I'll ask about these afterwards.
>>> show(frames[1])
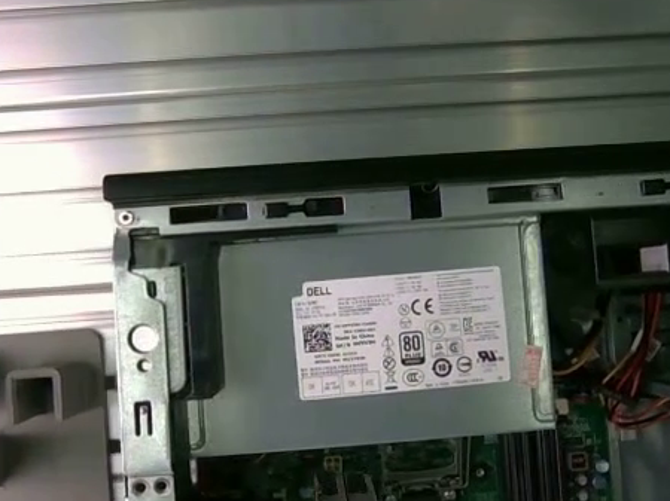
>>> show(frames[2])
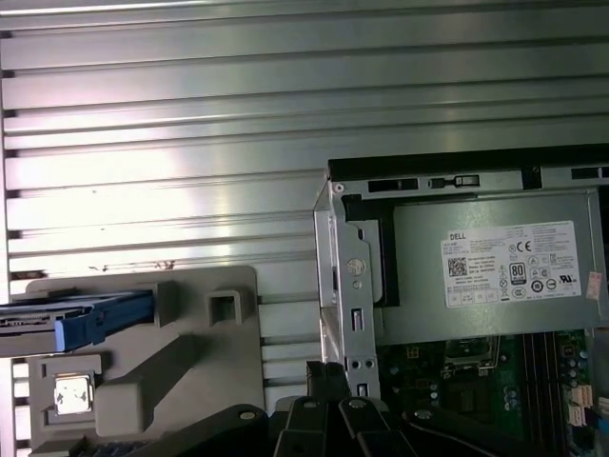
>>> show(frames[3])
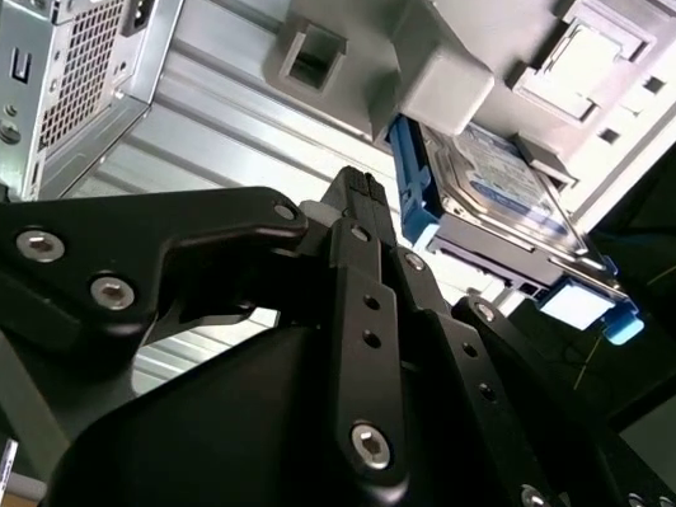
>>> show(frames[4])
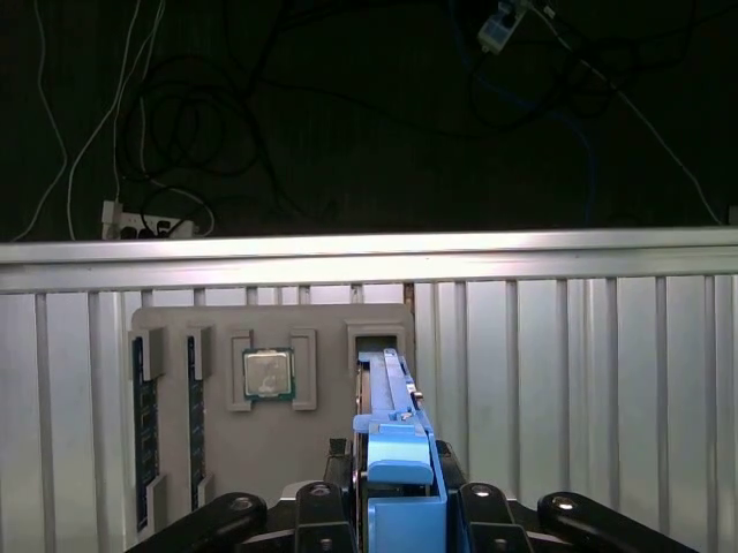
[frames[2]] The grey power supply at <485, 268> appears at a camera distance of 20.9cm.
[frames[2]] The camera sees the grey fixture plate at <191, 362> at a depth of 34.7cm.
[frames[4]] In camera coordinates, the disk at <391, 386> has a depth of 18.8cm.
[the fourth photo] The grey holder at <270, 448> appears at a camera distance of 34.2cm.
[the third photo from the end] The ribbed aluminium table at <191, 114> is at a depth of 36.9cm.
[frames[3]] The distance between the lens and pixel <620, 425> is 172.6cm.
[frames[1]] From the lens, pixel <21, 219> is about 36.4cm away.
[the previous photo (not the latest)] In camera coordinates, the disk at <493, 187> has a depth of 25.2cm.
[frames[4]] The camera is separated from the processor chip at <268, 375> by 32.8cm.
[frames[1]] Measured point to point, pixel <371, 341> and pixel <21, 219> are 26.4cm apart.
